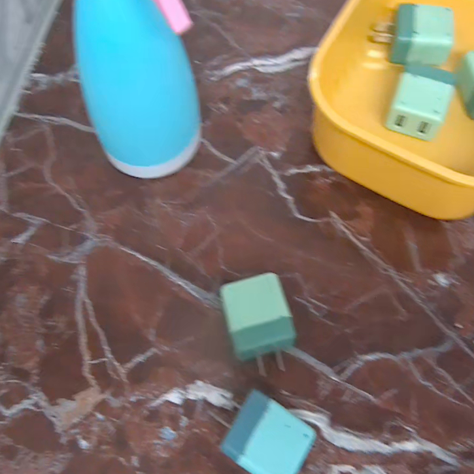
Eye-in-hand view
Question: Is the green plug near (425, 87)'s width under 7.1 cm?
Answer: yes

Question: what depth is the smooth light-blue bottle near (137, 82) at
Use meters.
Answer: 0.282

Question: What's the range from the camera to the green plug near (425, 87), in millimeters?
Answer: 336

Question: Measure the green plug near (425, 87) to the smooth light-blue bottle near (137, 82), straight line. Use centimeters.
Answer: 21.8

